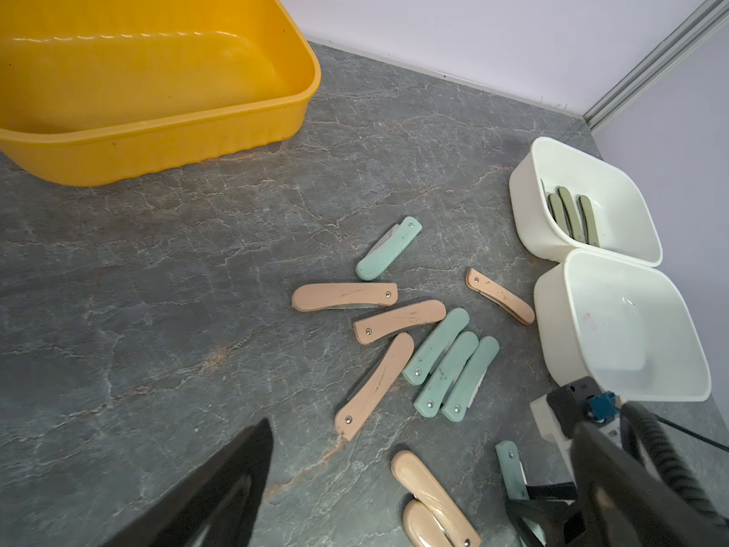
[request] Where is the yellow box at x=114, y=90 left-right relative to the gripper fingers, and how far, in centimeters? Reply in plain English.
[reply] To line the gripper up with the yellow box at x=114, y=90, it needs to move 26 cm to the left.
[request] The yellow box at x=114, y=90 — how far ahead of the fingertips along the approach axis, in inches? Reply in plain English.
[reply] Ignoring sideways offset, the yellow box at x=114, y=90 is ahead of the fingertips along the gripper's pointing direction by 10 in.
